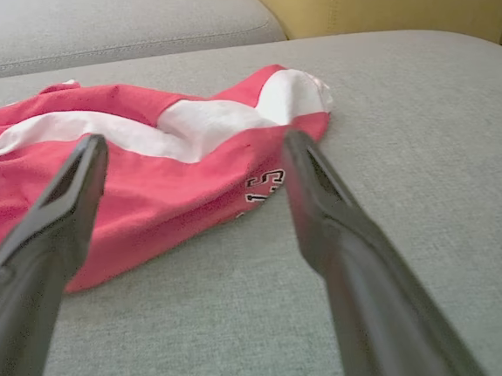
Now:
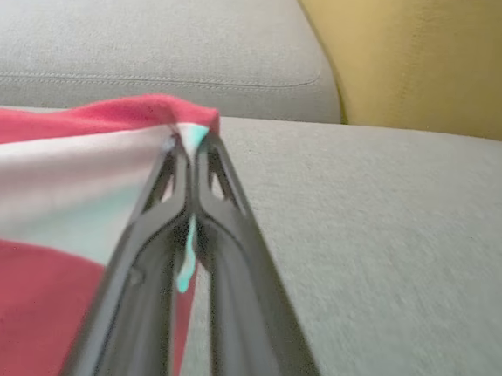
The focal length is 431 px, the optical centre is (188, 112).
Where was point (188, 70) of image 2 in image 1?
[161, 32]
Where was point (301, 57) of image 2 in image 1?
[250, 9]
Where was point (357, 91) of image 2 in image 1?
[297, 26]
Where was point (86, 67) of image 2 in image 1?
[76, 44]
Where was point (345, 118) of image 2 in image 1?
hidden
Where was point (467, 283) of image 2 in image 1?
[395, 85]
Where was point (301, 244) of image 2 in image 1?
hidden
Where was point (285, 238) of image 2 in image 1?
hidden
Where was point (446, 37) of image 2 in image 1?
out of view
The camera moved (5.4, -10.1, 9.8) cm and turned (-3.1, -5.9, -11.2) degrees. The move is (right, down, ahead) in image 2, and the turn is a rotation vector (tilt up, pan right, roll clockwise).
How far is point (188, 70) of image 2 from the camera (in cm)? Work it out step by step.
In image 1: (161, 32)
Lens distortion: small
Corrected for the turn = (161, 32) rotated by (3.1, 5.9, 11.2) degrees = (224, 8)
Disparity in y = 8 - 70 = -62 px
Pixels from centre = 8 - 112 = -104 px
Depth = (focal length × move down - pixels from centre × move ahead) / disparity = (431 × (-10.1) - (-104) × 9.8) / (-62) = (-4353.1 - (-1019.2)) / (-62) = -3333.9 / (-62) = 53.8 cm
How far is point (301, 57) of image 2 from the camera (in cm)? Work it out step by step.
In image 1: (250, 9)
Lens distortion: small
Corrected for the turn = (250, 9) rotated by (3.1, 5.9, 11.2) degrees = (319, 0)
Disparity in y = 0 - 57 = -57 px
Pixels from centre = 0 - 112 = -112 px
Depth = (focal length × move down - pixels from centre × move ahead) / disparity = (431 × (-10.1) - (-112) × 9.8) / (-57) = (-4353.1 - (-1097.6)) / (-57) = -3255.5 / (-57) = 57.1 cm
